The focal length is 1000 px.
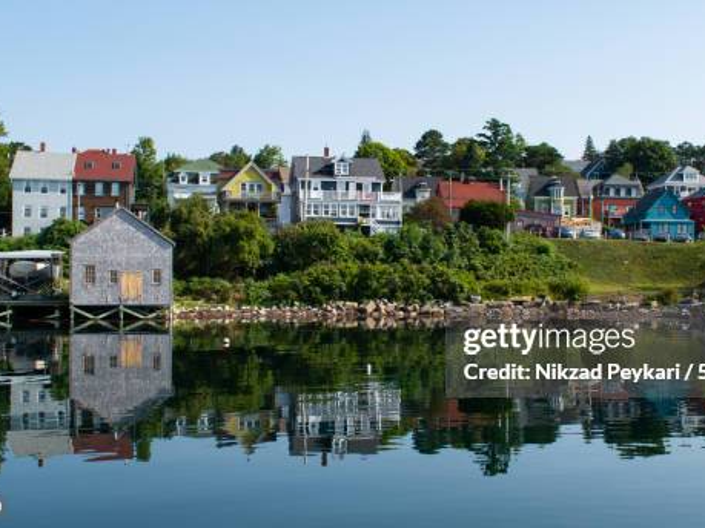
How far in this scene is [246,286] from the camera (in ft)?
219

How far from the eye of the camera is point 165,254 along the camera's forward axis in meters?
57.8

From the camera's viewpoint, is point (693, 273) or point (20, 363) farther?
point (693, 273)

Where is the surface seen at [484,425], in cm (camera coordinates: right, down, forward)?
(346, 425, 2608)

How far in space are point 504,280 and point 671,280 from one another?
1517 cm

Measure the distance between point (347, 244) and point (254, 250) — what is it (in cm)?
753

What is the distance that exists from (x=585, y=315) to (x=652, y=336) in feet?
43.8

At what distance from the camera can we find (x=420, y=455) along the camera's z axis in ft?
74.2

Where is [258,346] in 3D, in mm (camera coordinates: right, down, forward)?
(-4284, 3758, 45600)

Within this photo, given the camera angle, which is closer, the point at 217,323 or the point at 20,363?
the point at 20,363

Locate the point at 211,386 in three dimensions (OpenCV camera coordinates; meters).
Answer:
(-4.67, 4.03, 32.95)

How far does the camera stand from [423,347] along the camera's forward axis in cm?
4554

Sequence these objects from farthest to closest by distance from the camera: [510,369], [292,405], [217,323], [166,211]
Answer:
1. [166,211]
2. [217,323]
3. [510,369]
4. [292,405]

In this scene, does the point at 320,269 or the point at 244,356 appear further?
the point at 320,269

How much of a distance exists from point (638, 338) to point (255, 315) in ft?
78.7

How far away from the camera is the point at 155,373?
1409 inches

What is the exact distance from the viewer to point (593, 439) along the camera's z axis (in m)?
24.4

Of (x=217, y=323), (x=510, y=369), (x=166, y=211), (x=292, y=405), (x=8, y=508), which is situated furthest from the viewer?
(x=166, y=211)

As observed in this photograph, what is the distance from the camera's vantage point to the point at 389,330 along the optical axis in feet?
181

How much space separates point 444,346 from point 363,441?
2314 centimetres

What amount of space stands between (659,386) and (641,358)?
9265 millimetres

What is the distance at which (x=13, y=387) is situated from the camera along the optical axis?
3250 cm

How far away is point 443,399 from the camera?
3020 centimetres
